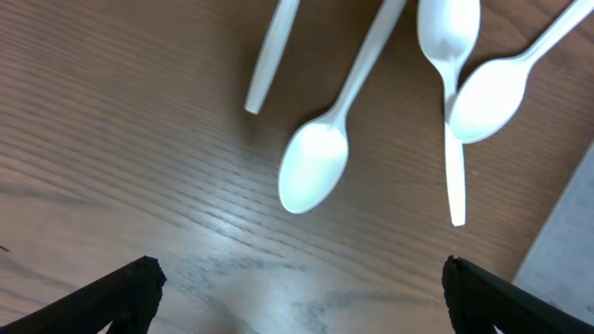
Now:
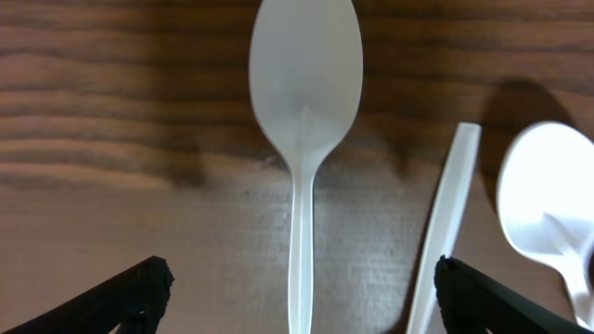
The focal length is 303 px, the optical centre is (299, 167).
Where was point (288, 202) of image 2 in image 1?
out of view
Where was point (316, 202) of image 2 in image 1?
out of view
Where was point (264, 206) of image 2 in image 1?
out of view
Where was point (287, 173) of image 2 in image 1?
out of view
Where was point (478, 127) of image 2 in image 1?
out of view
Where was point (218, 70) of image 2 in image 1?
out of view
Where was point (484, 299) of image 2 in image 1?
on the gripper
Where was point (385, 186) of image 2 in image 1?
out of view
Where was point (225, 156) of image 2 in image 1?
out of view
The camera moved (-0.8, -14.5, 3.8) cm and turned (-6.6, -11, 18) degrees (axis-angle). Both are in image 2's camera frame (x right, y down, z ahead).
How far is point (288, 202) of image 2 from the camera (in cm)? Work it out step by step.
Match in image 1: out of view, so can't triangulate
Depth ≈ 12.6 cm
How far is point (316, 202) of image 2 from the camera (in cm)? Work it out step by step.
Match in image 1: out of view, so can't triangulate
Depth ≈ 12.5 cm
